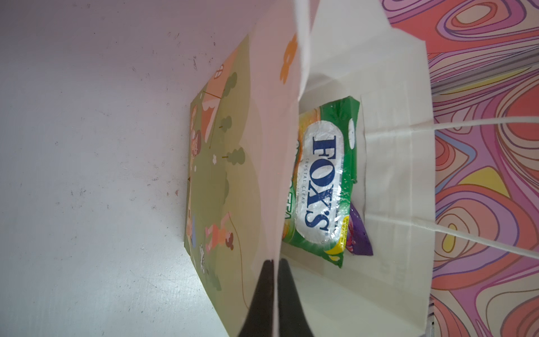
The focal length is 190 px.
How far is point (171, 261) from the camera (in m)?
0.288
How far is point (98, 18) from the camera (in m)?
0.256
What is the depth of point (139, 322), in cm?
26.7
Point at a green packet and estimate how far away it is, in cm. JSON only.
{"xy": [324, 177], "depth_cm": 15.5}
